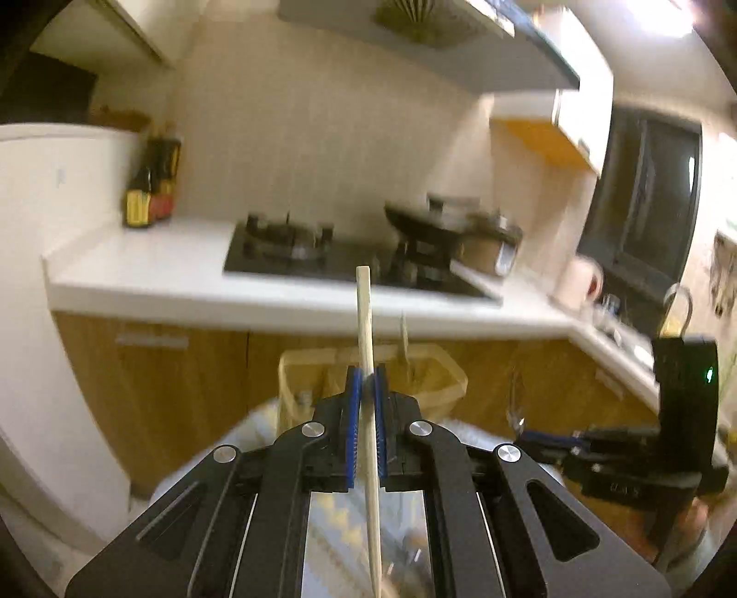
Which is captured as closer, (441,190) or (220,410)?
(220,410)

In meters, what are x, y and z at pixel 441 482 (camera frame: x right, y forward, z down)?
(0.016, 0.054, 0.040)

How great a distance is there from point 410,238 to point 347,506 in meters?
0.711

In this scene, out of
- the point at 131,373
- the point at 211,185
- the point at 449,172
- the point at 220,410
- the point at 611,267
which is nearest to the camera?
the point at 131,373

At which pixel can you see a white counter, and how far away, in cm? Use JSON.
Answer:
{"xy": [152, 272], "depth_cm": 38.2}

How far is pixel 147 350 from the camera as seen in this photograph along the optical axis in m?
0.373

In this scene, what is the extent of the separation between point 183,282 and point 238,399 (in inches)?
9.64

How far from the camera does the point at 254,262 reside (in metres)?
0.528

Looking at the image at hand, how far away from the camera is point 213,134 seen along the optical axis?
2.246 ft

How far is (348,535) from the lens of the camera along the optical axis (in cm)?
23.0

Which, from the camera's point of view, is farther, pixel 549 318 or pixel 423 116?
pixel 423 116

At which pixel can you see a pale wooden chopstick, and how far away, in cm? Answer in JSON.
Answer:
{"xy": [364, 313], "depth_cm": 13.4}

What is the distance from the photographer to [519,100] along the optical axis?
83.9 centimetres

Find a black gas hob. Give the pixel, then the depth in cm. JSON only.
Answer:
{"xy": [295, 253], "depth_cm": 63.2}

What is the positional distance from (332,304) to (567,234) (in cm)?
146.1

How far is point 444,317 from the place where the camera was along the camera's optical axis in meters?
0.573

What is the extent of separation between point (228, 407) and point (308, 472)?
1.709 feet

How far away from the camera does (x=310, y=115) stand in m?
0.777

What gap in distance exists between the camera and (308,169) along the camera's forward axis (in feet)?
2.855

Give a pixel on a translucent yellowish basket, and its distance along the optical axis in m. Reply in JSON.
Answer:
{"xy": [442, 377], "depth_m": 0.313}

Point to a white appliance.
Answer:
[51,230]

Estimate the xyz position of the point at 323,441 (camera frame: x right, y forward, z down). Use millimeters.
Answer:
(-13, 73, 38)
